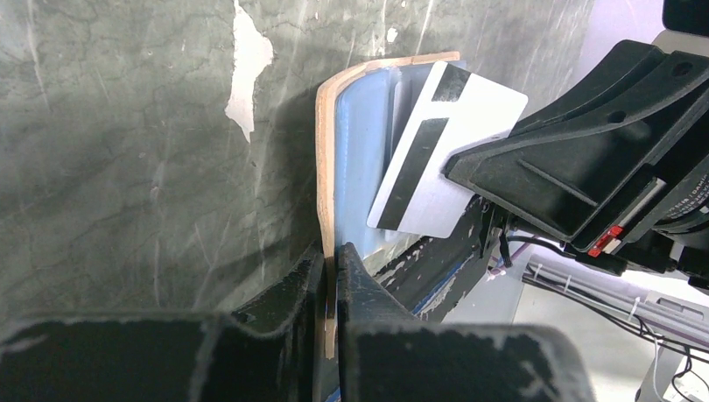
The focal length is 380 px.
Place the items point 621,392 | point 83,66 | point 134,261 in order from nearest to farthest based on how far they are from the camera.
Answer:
point 83,66 < point 134,261 < point 621,392

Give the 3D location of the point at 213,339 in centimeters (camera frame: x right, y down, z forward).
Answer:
(-1.3, 1.2, 3.3)

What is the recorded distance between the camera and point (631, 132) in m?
0.18

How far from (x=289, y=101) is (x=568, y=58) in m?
0.50

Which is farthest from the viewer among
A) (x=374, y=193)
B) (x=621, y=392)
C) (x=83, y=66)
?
(x=621, y=392)

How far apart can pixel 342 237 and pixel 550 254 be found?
709 millimetres

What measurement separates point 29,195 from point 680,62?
0.813 feet

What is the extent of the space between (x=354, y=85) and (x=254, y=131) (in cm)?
4.1

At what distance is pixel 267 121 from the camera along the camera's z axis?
0.13m

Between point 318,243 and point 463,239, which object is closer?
point 318,243

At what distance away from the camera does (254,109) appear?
0.12 meters

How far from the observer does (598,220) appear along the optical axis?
19.3 cm

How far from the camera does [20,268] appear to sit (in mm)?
86

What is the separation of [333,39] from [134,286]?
11.0 cm

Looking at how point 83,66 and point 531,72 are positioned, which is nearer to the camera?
point 83,66

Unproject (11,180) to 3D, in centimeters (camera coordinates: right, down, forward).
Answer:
(-7.4, -0.4, 8.0)

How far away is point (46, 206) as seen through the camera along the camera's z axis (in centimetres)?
8.6

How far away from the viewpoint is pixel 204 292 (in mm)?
131

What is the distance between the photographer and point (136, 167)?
0.329 feet

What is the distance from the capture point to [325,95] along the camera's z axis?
13.0 centimetres

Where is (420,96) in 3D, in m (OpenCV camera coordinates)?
(0.029, -0.046, 0.168)

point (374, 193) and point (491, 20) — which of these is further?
point (491, 20)

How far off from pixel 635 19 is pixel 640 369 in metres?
0.79
